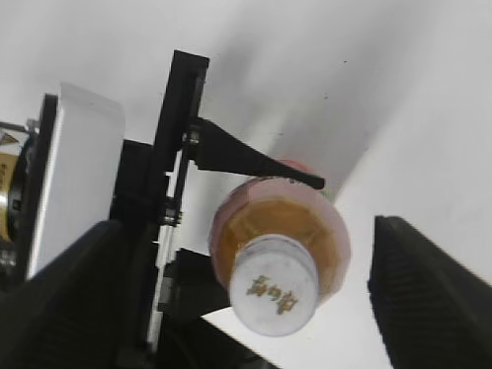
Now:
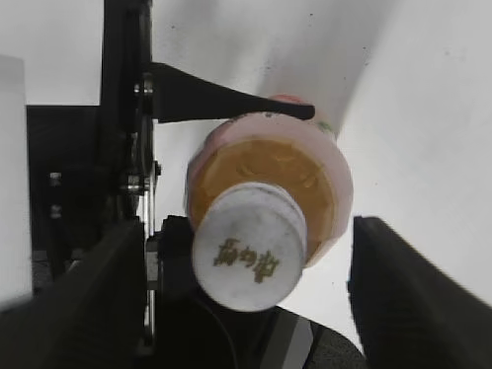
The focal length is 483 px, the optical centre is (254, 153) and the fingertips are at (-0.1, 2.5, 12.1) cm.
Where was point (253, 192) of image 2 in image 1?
[282, 243]
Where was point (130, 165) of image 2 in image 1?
[168, 200]
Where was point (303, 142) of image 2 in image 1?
[318, 208]
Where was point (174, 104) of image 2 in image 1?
[212, 155]
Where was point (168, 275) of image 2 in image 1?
[181, 301]
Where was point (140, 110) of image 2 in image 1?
[185, 155]
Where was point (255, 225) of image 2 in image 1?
[283, 269]
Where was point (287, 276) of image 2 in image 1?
[303, 314]
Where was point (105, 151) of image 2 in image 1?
[151, 184]
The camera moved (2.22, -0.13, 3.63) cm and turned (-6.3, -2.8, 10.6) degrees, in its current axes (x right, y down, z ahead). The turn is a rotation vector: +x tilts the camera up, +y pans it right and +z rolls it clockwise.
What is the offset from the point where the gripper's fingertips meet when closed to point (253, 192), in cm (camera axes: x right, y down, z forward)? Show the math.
Same point in image 1: (282, 243)
Lens distortion: small
Corrected for the turn = (282, 243) rotated by (6.3, 2.8, -10.6) degrees = (316, 181)
Parallax in x = 316 - 253 = 63 px
Pixels from centre = 316 - 254 = 62 px
Depth = (focal length · move right - pixels from centre · move ahead) / parallax = (483 · 2.22 - 62 · 3.63) / 63 = (1072.26 - 225.06) / 63 = 847.2 / 63 = 13.4 cm
Right of the camera = (x - centre x) · depth / focal length = (253 - 254) · 13.4 / 483 = 0.0 cm
Down from the camera = (y - centre y) · depth / focal length = (192 - 153) · 13.4 / 483 = 1.1 cm
Offset = (right, down, depth) - fingertips = (0.0, 1.1, 13.4) - (-0.1, 2.5, 12.1) = (0.1, -1.4, 1.3) cm
Would the fingertips close on that exact spot? no
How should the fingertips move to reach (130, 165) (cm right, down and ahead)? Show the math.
Same point in image 1: (168, 200)
Lens distortion: small
Corrected for the turn = (168, 200) rotated by (6.3, 2.8, -10.6) degrees = (198, 160)
Parallax in x = 198 - 130 = 68 px
Pixels from centre = 198 - 254 = -56 px
Depth = (focal length · move right - pixels from centre · move ahead) / parallax = (483 · 2.22 - (-56) · 3.63) / 68 = (1072.26 - (-203.28)) / 68 = 1275.54 / 68 = 18.8 cm
Right of the camera = (x - centre x) · depth / focal length = (130 - 254) · 18.8 / 483 = -4.8 cm
Down from the camera = (y - centre y) · depth / focal length = (165 - 153) · 18.8 / 483 = 0.5 cm
Offset = (right, down, depth) - fingertips = (-4.8, 0.5, 18.8) - (-0.1, 2.5, 12.1) = (-4.7, -2.0, 6.7) cm
Would the fingertips close on that exact spot? no
